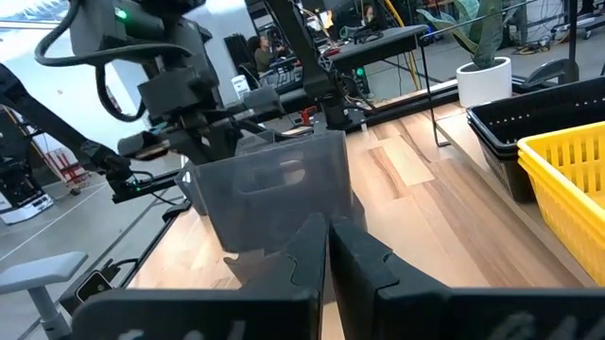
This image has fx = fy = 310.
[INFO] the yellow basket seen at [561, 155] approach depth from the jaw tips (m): 0.124
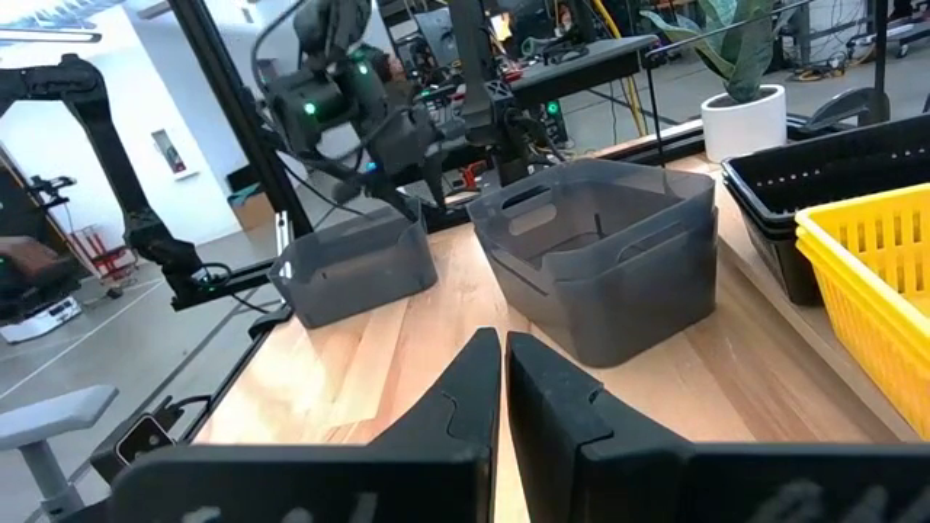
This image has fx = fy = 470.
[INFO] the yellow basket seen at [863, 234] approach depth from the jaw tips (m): 0.125
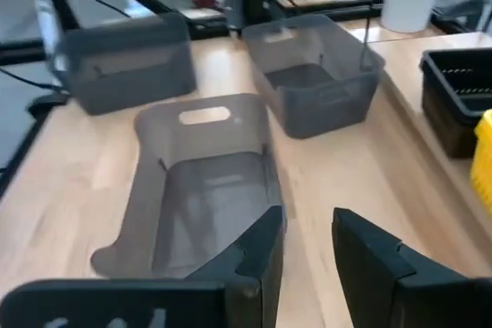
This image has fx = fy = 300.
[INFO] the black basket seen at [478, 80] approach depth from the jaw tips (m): 0.250
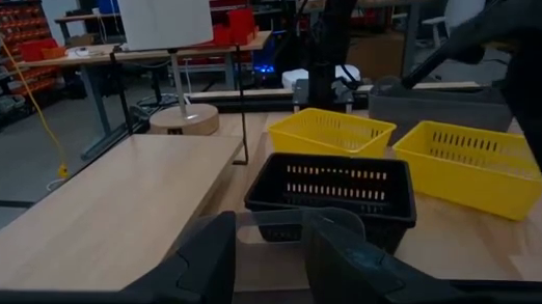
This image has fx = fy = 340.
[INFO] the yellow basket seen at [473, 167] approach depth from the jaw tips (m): 0.246
